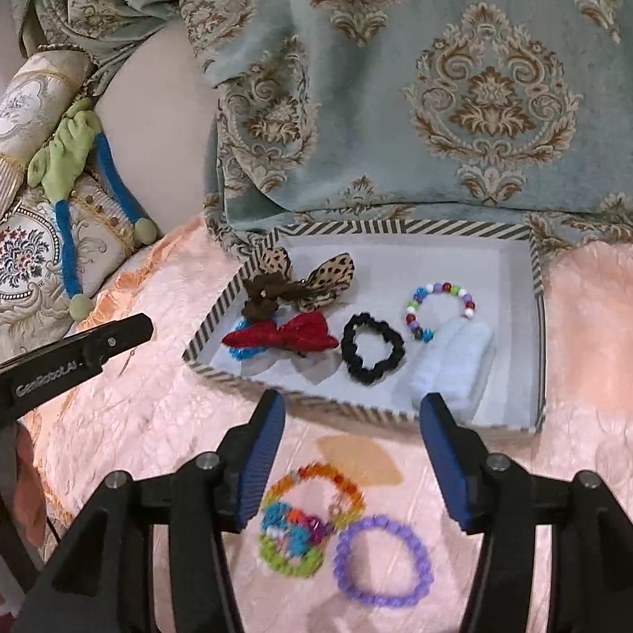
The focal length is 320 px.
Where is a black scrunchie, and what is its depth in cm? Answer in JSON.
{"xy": [359, 372], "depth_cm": 27.0}
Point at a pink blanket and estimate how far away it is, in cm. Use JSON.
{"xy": [614, 363], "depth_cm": 20.8}
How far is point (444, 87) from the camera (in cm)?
30.2
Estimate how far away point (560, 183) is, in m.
0.295
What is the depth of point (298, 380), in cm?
29.1
